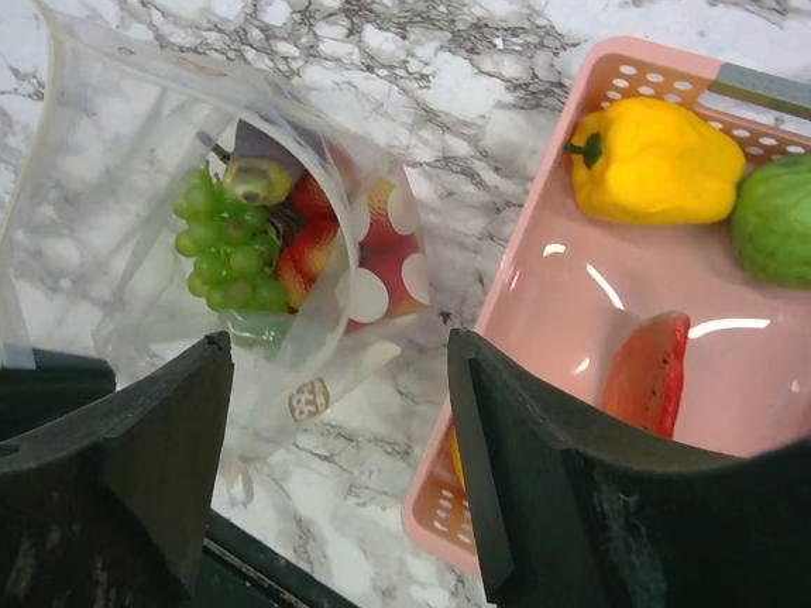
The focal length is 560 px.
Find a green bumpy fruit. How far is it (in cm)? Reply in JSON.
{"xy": [772, 213], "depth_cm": 28.9}
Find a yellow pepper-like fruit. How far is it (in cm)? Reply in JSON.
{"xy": [652, 164], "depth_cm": 29.8}
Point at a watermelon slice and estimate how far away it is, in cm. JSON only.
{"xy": [643, 388], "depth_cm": 30.7}
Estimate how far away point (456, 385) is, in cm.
14.1
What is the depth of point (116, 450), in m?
0.079
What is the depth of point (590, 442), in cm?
7.4
